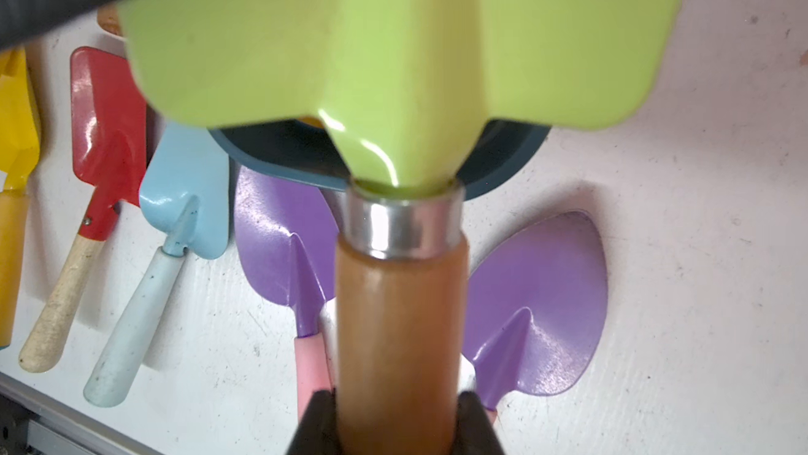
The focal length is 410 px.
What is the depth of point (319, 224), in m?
0.248
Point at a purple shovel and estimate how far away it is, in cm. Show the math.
Position in the image: (538, 282)
Opposite edges: (507, 239), (568, 388)
Apparent span = sqrt((568 - 507)**2 + (388 - 239)**2) = 161 px
Physical span ~ 8.4 cm
Distance from the camera = focal length * physical span / apparent span = 410 * 8.4 / 161 = 21.4 cm
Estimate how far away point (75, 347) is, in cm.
31.8
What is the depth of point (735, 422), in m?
0.204
